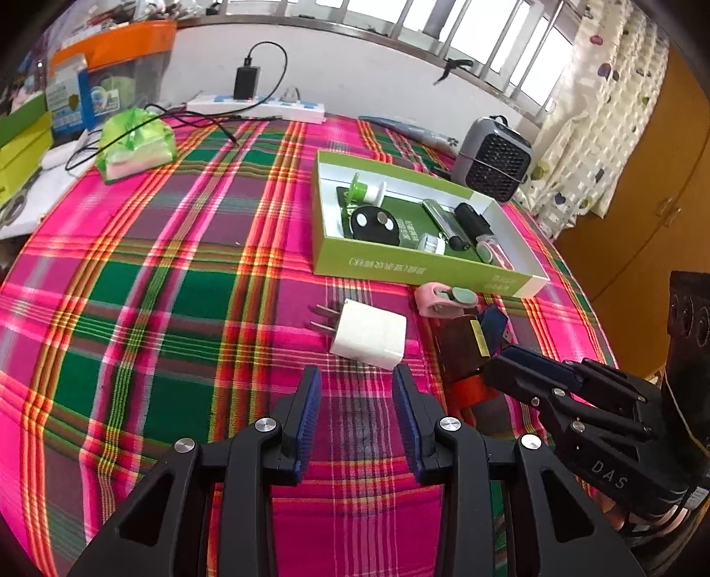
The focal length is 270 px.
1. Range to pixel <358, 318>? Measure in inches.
6.1
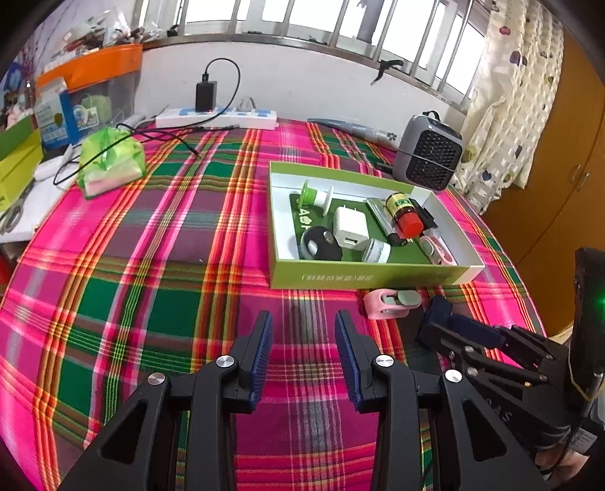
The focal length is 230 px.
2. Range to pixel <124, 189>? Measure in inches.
8.6
